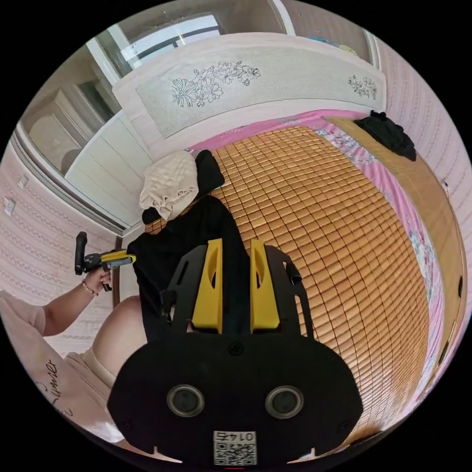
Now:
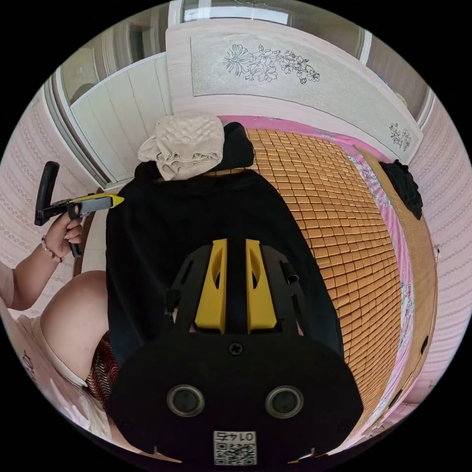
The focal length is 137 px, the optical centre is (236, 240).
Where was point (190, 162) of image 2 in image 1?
[178, 199]
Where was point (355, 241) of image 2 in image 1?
[335, 210]
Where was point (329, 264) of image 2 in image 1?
[308, 240]
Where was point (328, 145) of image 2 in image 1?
[293, 131]
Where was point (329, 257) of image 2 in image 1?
[308, 234]
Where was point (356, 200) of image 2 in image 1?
[331, 172]
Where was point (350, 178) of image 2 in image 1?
[321, 152]
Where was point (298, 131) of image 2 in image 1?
[262, 130]
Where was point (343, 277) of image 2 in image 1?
[328, 247]
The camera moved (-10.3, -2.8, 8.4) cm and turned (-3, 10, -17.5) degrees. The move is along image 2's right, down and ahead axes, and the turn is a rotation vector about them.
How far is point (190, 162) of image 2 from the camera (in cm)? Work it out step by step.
In image 1: (178, 199)
Lens distortion: too large to triangulate
Estimated depth ≈ 32.3 cm
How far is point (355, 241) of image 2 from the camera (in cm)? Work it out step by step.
In image 1: (335, 210)
Lens distortion: too large to triangulate
Estimated depth ≈ 33.5 cm
